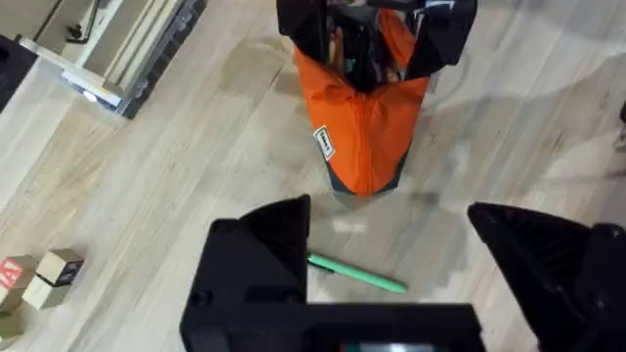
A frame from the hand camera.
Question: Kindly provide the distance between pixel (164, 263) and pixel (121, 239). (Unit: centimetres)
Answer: Just about 6.6 cm.

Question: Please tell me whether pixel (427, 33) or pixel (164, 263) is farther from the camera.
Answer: Probably pixel (164, 263).

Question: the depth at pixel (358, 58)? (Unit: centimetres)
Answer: It's 42.2 cm away.

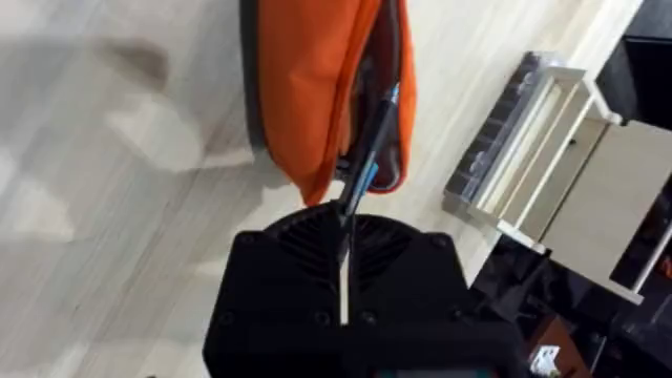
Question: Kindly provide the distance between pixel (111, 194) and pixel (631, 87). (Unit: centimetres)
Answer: Just about 330.5 cm.

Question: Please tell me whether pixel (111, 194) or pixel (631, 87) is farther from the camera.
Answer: Probably pixel (631, 87).

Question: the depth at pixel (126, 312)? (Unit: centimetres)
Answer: It's 29.3 cm away.

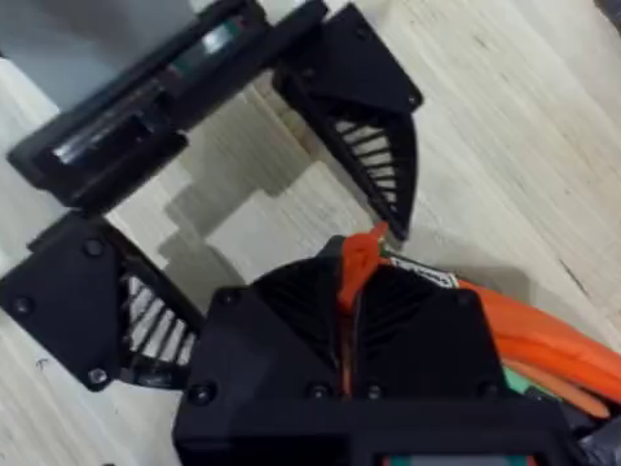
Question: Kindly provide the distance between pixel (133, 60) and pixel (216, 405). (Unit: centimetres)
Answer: Just about 11.4 cm.

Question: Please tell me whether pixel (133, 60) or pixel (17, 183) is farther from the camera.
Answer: Probably pixel (17, 183).

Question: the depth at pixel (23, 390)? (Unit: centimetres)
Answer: It's 32.2 cm away.

